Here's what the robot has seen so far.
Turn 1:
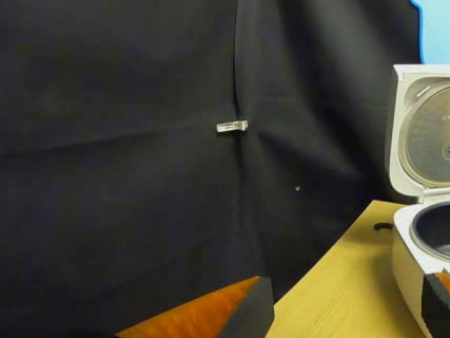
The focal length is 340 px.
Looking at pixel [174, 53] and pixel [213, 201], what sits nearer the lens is pixel [174, 53].
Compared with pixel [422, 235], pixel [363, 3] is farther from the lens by 26.4 centimetres.
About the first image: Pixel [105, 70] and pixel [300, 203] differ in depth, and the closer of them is pixel [105, 70].
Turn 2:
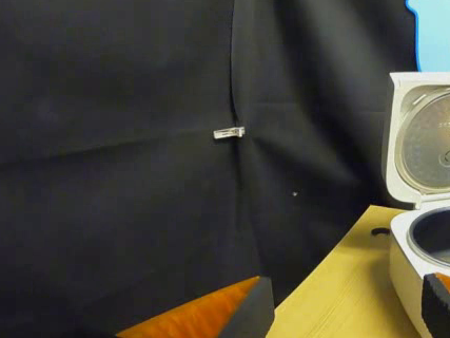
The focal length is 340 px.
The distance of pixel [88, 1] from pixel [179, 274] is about 77.9 centimetres.
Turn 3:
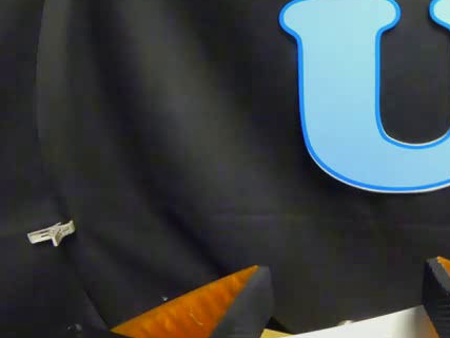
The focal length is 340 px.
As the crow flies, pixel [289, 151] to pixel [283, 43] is 17.8 centimetres.
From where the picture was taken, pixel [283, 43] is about 43.8 centimetres away.
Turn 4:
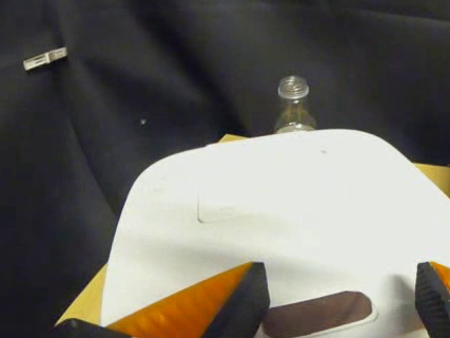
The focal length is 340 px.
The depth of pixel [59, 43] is 69.5 centimetres.
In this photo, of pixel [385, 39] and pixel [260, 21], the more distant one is pixel [260, 21].
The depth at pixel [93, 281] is 44.4 centimetres.
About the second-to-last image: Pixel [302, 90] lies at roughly 44.6 centimetres from the camera.
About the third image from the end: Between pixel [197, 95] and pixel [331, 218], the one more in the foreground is pixel [197, 95].
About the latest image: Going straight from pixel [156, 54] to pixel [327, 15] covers 38.2 centimetres.
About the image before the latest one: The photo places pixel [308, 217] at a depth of 49.9 centimetres.
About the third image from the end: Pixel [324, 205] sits 101.9 centimetres from the camera.
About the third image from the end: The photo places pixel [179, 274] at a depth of 90.6 centimetres.
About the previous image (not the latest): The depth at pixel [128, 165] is 62.5 centimetres.
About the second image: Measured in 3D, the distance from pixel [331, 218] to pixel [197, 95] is 58.7 centimetres.
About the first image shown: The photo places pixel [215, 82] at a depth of 90.9 centimetres.
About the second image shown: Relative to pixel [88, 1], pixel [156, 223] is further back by 25.0 centimetres.
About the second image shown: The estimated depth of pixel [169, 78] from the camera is 80.0 centimetres.
